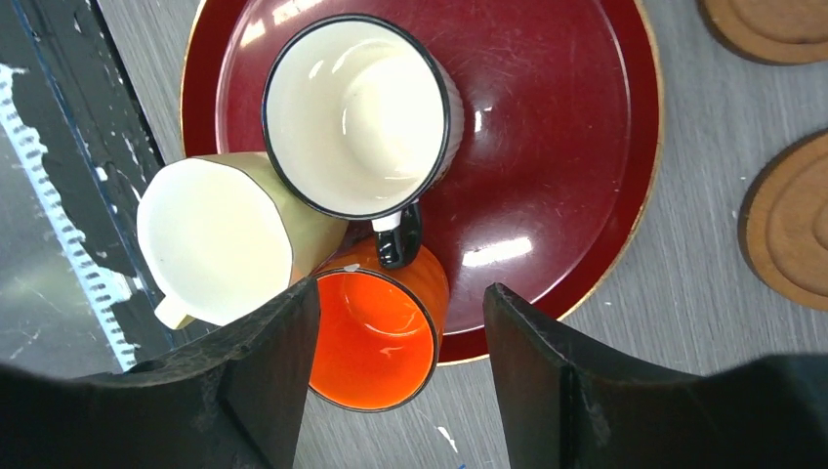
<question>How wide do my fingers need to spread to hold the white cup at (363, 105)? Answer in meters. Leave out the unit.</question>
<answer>0.089</answer>
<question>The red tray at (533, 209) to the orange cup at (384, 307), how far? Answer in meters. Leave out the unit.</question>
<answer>0.123</answer>
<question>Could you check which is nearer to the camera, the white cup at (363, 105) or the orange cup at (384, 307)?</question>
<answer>white cup</answer>
